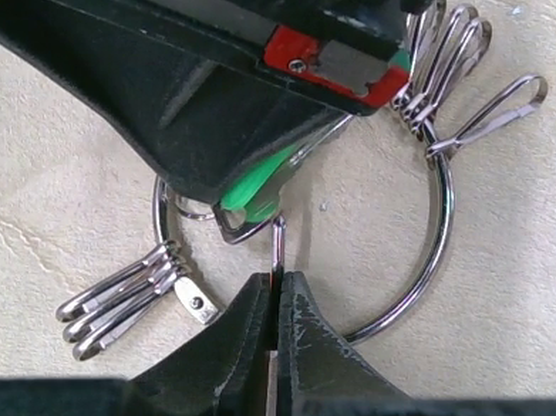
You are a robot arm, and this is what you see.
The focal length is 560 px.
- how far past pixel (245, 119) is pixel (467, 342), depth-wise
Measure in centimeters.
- 2.0 centimeters
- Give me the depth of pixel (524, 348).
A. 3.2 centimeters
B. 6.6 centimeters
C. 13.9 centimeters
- C.
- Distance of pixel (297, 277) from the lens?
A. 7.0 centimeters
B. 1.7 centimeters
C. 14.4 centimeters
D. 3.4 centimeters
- C.
